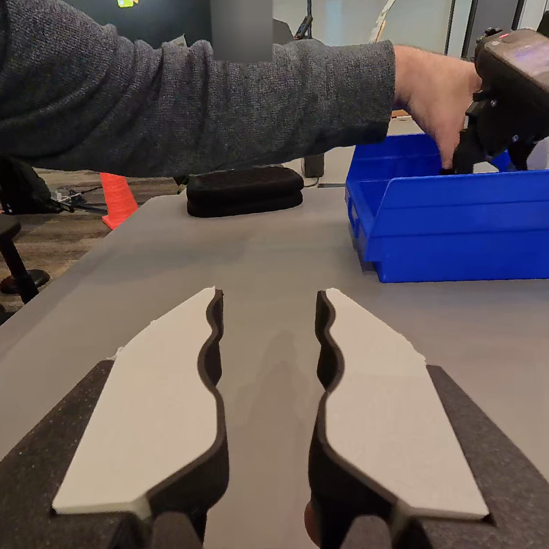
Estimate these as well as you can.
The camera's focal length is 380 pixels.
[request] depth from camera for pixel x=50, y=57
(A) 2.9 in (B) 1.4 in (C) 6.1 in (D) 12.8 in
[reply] (D)
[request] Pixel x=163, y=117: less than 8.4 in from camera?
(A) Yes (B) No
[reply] (B)
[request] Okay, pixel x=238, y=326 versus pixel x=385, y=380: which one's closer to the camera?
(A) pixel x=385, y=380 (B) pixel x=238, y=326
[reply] (A)
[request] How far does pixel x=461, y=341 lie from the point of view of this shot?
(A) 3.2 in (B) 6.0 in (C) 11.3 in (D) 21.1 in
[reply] (C)
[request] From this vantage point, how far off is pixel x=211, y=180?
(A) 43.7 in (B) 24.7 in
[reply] (B)
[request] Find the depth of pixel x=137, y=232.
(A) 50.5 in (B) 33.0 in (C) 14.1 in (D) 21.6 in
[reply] (D)
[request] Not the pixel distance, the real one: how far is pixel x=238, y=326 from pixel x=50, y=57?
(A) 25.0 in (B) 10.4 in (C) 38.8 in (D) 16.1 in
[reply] (B)
